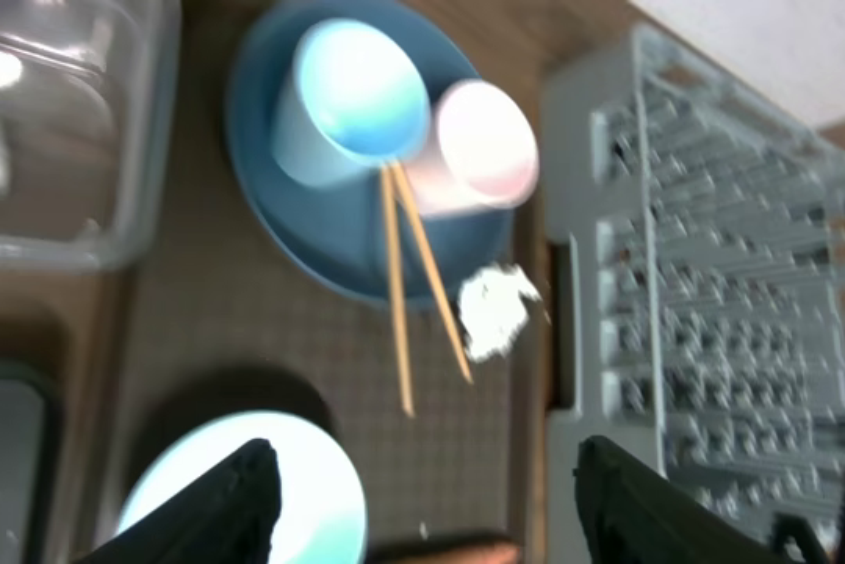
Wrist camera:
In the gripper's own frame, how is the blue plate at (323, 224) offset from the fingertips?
2.6 inches to the left; 1.6 inches down; 9.7 inches forward

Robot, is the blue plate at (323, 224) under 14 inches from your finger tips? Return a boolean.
true

